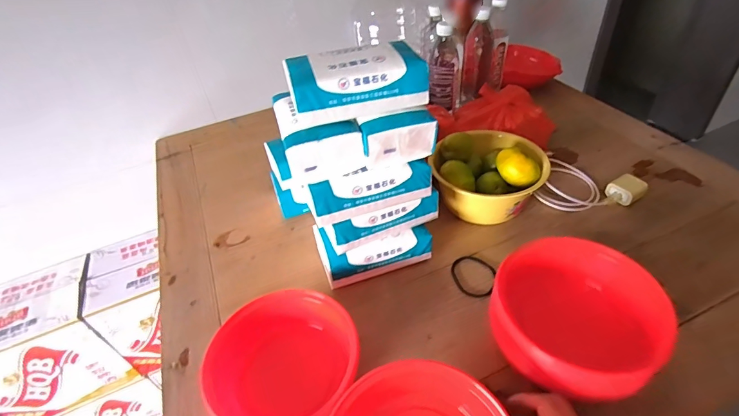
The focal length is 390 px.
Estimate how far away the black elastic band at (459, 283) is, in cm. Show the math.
Endpoints: (450, 274), (496, 274)
Real size ≈ 6.6 cm
Size in the image = 496 - 450 = 46 px
Depth = focal length × real size / size in the image = 390 × 6.6 / 46 = 56.0 cm
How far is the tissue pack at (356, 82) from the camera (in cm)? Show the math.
Endpoints: (290, 93), (429, 71)
Real size ≈ 16.8 cm
Size in the image = √((429 - 290)² + (93 - 71)²) = 141 px
Depth = focal length × real size / size in the image = 390 × 16.8 / 141 = 46.5 cm
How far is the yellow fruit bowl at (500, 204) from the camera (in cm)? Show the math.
Endpoints: (428, 163), (550, 163)
Real size ≈ 20.3 cm
Size in the image = 550 - 428 = 122 px
Depth = focal length × real size / size in the image = 390 × 20.3 / 122 = 64.9 cm
